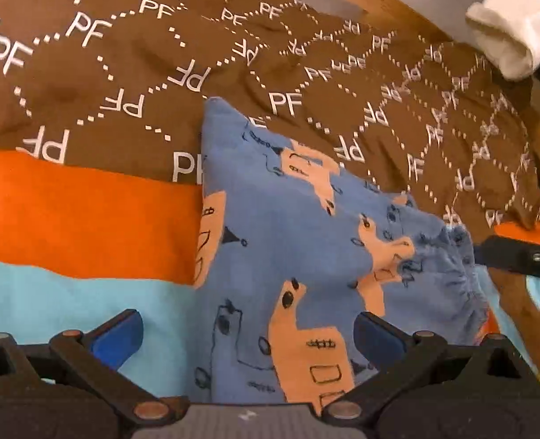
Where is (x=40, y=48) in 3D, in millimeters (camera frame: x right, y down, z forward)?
(-157, -123, 166)

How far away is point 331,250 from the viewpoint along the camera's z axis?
19.3cm

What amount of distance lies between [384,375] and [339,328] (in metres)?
0.105

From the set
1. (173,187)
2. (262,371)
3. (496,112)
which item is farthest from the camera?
(496,112)

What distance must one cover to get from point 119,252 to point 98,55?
161 mm

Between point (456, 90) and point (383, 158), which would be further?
point (456, 90)

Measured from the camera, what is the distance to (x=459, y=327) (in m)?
0.197

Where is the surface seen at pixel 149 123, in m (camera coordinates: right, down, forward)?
(-0.089, -0.072, 0.227)

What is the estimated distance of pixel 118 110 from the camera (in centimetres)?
21.5

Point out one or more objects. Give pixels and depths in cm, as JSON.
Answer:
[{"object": "bedspread", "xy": [45, 201], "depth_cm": 15.1}, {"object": "pants", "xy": [316, 259], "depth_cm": 18.3}]

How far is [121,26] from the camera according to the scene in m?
0.215

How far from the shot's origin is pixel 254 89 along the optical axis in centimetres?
30.4

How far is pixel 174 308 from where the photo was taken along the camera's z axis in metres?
0.158

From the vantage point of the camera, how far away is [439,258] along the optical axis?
9.14 inches

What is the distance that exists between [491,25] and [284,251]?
508 millimetres

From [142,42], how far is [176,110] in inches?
2.71

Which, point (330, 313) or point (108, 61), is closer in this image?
point (330, 313)

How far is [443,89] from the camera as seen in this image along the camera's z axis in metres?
0.457
